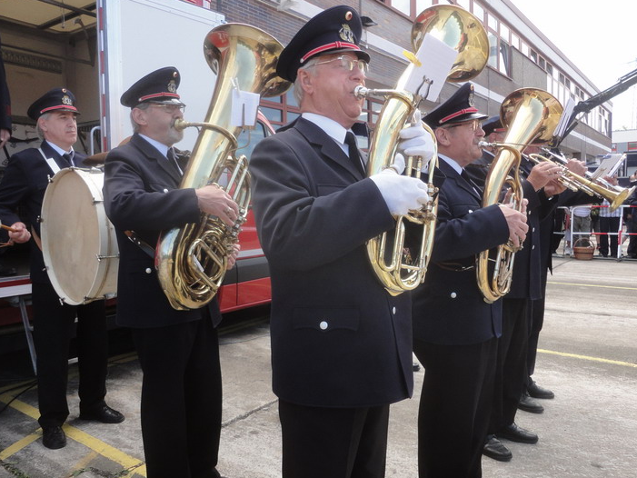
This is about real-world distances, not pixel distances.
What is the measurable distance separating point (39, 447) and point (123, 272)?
1488 mm

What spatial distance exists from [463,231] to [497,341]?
0.72 meters

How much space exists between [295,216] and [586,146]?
39789 millimetres

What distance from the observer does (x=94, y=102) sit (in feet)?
22.1

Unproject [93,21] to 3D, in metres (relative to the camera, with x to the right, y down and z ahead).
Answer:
(-2.71, -2.62, 6.37)

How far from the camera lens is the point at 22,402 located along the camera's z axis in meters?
3.86

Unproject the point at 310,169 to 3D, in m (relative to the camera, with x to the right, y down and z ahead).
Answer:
(-0.03, -0.21, 1.61)

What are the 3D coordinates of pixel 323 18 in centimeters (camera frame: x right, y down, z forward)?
(2, -71, 171)

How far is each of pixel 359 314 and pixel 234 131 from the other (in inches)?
49.7

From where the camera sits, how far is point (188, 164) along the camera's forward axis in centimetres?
237

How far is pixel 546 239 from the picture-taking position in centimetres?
391

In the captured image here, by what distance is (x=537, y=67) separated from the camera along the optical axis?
26574mm

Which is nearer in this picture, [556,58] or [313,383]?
[313,383]

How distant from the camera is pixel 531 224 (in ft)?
10.9

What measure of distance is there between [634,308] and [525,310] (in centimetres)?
480

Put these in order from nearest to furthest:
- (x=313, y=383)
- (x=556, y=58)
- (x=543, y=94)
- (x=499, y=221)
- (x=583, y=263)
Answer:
(x=313, y=383) < (x=499, y=221) < (x=543, y=94) < (x=583, y=263) < (x=556, y=58)

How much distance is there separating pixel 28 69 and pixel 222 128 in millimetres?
5678

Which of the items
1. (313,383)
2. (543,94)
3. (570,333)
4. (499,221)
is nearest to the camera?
(313,383)

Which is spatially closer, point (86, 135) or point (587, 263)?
point (86, 135)

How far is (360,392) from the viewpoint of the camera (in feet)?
5.12

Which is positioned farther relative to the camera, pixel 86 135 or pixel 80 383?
pixel 86 135

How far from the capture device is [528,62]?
993 inches

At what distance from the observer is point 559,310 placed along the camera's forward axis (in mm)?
6994
